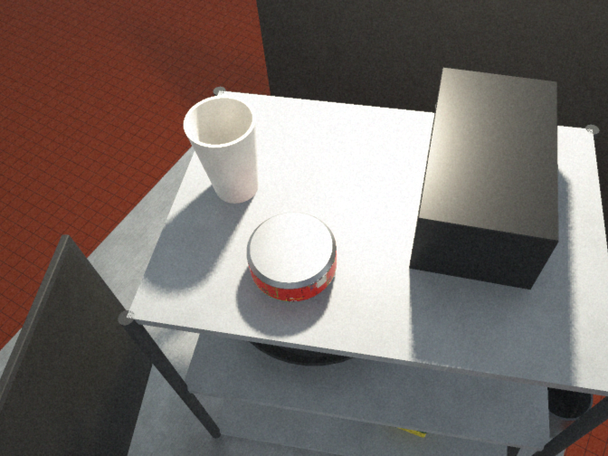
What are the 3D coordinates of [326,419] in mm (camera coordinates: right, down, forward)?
(35, 302, 871)

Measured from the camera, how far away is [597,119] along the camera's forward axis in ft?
3.259

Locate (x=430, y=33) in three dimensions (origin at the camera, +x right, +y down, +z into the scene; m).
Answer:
(0.244, -0.374, 1.055)

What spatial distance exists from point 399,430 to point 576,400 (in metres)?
0.274

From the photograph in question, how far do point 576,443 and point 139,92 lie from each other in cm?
217.4

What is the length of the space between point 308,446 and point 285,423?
0.164 ft

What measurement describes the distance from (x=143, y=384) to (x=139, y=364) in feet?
0.124

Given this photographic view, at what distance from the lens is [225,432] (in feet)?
2.859

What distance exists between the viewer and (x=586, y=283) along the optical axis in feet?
1.687

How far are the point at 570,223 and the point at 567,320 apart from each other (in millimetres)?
111

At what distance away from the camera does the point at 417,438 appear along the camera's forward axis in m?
0.845

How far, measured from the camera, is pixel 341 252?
552 millimetres

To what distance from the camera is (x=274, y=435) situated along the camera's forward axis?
2.832 ft

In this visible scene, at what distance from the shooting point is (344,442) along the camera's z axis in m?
0.849

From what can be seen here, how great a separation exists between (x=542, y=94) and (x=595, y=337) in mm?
240

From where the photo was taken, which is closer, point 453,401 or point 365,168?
point 365,168

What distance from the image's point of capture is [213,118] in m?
0.560

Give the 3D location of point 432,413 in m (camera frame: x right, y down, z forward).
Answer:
(0.156, 0.224, 0.660)

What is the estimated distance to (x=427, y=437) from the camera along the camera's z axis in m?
0.844
